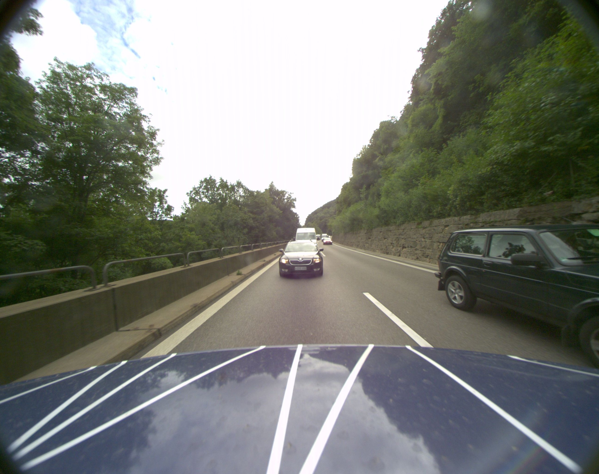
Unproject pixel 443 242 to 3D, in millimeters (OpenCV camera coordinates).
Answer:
(3103, 72, 4564)

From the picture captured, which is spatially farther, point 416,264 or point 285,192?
point 285,192

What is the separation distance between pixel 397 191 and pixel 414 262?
1325 centimetres

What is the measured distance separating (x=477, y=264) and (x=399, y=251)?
10.7 m

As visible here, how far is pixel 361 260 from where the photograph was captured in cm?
1455

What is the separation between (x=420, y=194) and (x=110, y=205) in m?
16.8

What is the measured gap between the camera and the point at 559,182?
5.80 metres

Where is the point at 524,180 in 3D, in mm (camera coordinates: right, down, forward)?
(6993, -1830, 6569)

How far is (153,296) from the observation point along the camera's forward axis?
14.1ft

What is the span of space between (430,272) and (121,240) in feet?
41.3

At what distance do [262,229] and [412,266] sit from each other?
2985 cm

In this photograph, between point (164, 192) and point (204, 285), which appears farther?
point (164, 192)

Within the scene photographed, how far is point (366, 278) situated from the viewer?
8.21 m

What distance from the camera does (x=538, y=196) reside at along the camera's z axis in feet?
20.2

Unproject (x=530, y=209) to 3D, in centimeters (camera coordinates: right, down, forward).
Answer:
(706, -92, 647)

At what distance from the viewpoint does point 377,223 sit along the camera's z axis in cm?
2018

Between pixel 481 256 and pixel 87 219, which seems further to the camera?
pixel 87 219

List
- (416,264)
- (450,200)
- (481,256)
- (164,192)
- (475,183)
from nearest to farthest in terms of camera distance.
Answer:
(481,256), (416,264), (475,183), (450,200), (164,192)

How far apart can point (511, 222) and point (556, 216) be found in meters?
1.22

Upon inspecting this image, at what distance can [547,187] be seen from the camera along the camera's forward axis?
19.8ft

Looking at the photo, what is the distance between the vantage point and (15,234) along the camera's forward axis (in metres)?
7.76

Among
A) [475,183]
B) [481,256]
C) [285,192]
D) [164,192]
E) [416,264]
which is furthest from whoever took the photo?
[285,192]

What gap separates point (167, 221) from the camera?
74.3ft
